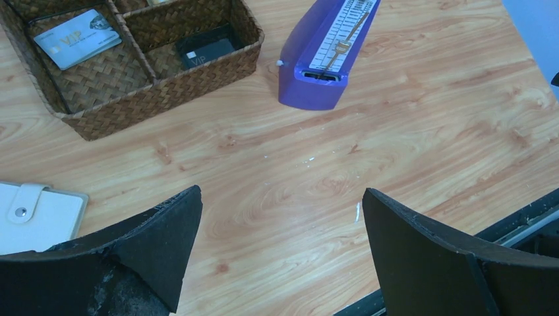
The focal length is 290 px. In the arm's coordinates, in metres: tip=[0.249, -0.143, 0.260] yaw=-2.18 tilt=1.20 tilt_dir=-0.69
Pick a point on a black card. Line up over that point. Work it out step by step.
Black card: pixel (208, 45)
Spot straight below the gripper: (242, 226)
Offset right in the image ≈ -0.066 m
Offset up in the image ≈ 0.254 m
Image right, in the arm's axes = (cos(yaw), sin(yaw)) = (cos(-2.18), sin(-2.18)) = (-0.572, -0.820)
Image up, in the arm's axes = (-sin(yaw), cos(yaw)) = (0.820, -0.572)
Move = offset right × image right + offset up × image up = -0.066 × (-0.572, -0.820) + 0.254 × (0.820, -0.572) = (0.246, -0.091) m
New position = tip + move = (0.249, -0.143) + (0.246, -0.091) = (0.495, -0.234) m
Length of the move = √(0.246² + (-0.091)²) = 0.262 m
Lined up before moving (within 0.02 m)? 0.262 ≥ 0.02, so no
